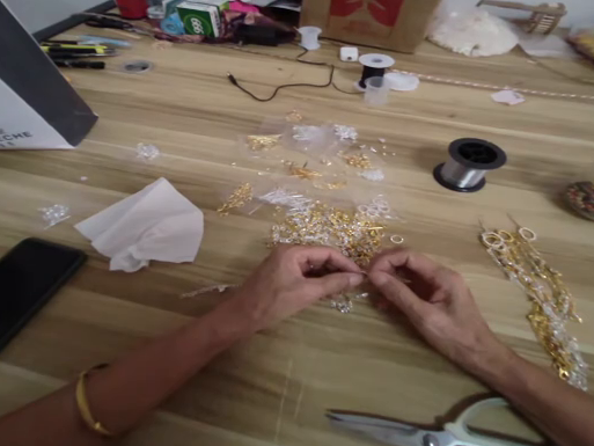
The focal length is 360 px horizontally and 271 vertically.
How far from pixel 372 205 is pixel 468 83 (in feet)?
1.332

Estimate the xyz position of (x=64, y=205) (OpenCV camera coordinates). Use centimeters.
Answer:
(-27.8, -3.0, 44.3)

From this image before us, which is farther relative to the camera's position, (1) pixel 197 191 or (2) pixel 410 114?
(2) pixel 410 114

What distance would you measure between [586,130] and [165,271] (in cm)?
66.8

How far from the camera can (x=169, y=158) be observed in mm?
480

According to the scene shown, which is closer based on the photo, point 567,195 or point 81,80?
point 567,195

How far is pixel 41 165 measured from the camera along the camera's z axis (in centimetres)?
48.1

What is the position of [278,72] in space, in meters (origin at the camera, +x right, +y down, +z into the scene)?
(-0.035, -0.368, 0.609)

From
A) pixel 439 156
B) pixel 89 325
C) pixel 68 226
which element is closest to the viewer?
pixel 89 325

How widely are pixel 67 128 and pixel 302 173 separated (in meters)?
0.334

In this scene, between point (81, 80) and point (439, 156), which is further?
point (81, 80)

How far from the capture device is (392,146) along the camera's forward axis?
0.497 m

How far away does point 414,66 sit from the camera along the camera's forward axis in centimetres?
62.2

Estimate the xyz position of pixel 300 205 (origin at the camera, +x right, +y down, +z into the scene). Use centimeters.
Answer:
(0.5, -2.9, 43.7)

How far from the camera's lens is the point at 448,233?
41.6cm

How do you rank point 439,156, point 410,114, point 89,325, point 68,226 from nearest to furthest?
point 89,325 → point 68,226 → point 439,156 → point 410,114

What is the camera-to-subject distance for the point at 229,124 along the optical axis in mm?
521

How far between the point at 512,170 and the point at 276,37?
0.559 meters

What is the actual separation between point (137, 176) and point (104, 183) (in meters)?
0.040

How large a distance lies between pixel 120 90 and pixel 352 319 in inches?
22.93

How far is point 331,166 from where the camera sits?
1.548 ft

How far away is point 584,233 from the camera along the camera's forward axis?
0.423m

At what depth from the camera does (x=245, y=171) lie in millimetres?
466
